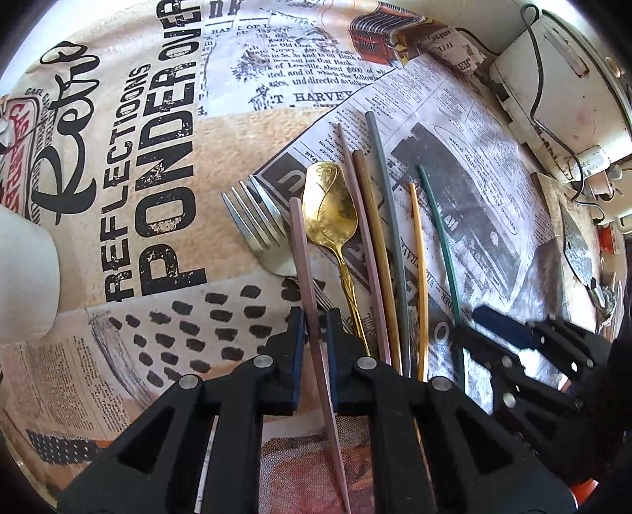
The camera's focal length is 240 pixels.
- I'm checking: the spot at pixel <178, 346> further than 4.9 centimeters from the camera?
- yes
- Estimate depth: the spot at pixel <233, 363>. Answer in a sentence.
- Its depth is about 11.5 centimeters.
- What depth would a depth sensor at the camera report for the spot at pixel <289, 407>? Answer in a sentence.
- It's 6.5 centimeters away.
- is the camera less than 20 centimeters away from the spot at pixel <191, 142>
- yes
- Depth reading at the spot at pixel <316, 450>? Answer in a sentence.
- That's 11.4 centimeters.
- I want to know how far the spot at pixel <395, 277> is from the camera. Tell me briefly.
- Close to 14.3 centimeters.
